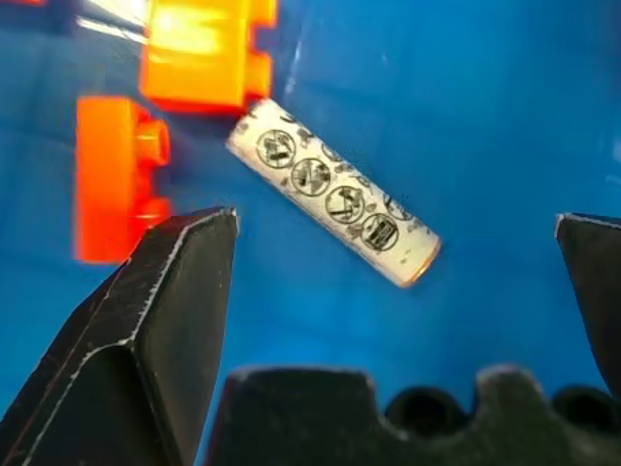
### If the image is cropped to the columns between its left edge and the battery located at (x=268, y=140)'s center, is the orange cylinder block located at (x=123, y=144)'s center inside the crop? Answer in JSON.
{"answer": "yes"}

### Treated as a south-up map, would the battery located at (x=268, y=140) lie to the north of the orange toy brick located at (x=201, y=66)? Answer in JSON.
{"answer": "yes"}

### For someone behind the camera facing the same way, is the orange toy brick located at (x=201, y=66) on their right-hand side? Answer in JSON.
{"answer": "no"}

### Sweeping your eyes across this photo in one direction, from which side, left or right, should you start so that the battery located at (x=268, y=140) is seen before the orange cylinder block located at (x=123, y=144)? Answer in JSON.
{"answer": "right"}

